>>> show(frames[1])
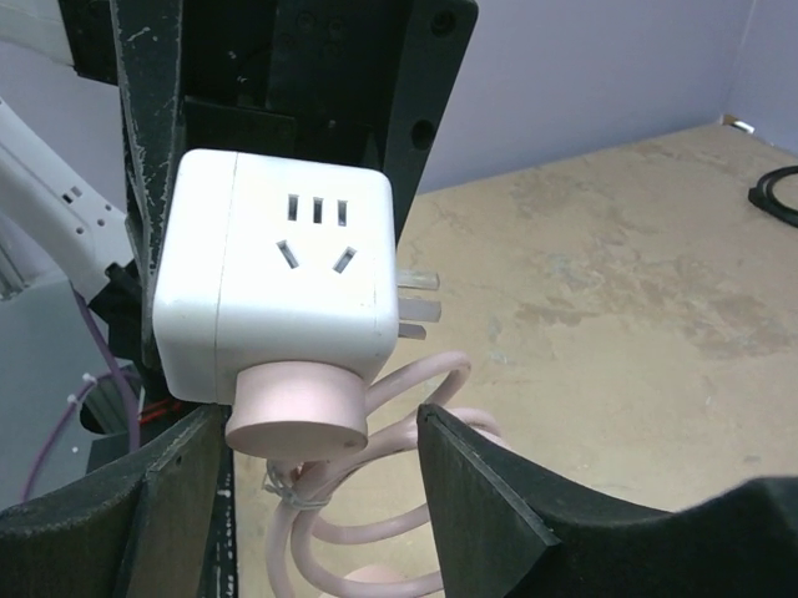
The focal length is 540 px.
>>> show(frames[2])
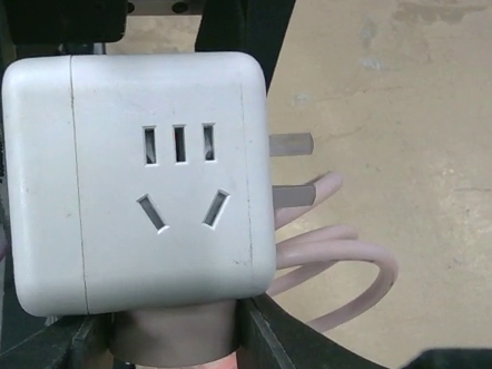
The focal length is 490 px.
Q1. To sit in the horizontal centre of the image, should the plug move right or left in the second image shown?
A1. right

